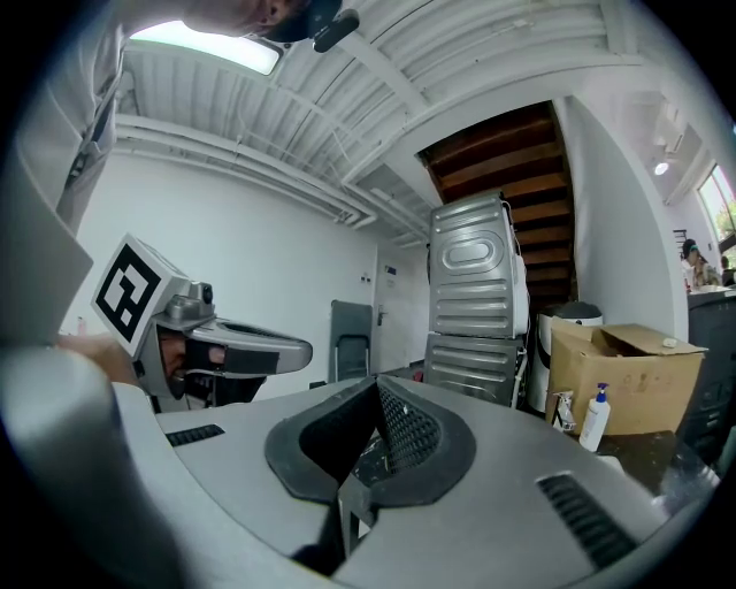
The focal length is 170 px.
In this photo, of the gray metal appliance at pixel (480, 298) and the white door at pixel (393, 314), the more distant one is the white door.
